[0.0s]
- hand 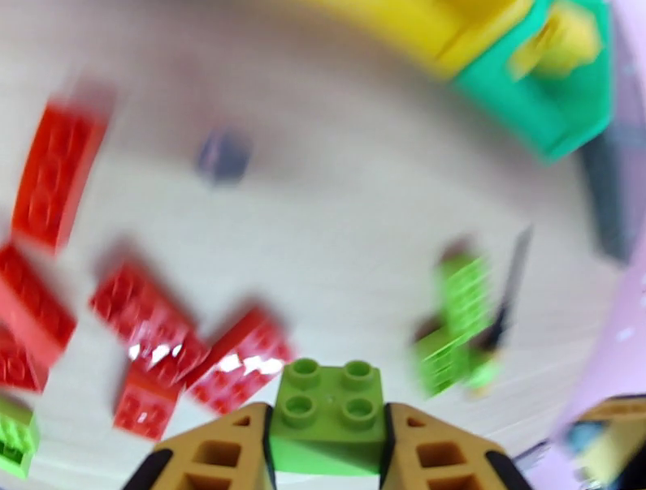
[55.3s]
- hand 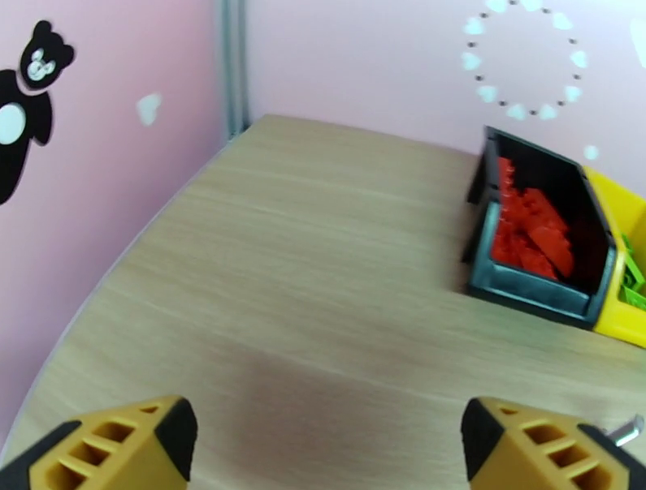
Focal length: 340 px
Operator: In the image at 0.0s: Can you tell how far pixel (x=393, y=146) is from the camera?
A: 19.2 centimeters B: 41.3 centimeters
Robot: A
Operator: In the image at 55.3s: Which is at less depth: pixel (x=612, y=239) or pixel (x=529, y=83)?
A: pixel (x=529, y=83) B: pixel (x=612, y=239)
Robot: B
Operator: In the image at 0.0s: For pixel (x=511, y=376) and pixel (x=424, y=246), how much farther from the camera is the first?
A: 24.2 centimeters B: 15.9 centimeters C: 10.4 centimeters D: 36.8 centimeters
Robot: C
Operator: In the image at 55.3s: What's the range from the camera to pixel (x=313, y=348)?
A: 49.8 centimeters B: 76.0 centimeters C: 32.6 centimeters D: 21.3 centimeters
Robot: D
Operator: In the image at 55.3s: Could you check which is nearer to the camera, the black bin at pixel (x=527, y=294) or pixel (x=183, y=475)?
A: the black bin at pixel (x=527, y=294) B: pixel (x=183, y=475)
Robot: B
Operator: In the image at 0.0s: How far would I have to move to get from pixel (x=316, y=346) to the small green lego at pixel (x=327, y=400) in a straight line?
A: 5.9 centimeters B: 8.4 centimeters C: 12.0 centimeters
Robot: C
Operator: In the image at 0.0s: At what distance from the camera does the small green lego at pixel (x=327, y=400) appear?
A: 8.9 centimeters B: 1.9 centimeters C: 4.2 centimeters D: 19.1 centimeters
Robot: A
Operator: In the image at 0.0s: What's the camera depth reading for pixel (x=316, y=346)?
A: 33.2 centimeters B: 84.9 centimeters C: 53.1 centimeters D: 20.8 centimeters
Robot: D
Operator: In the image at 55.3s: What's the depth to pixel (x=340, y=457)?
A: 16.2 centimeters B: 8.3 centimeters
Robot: A
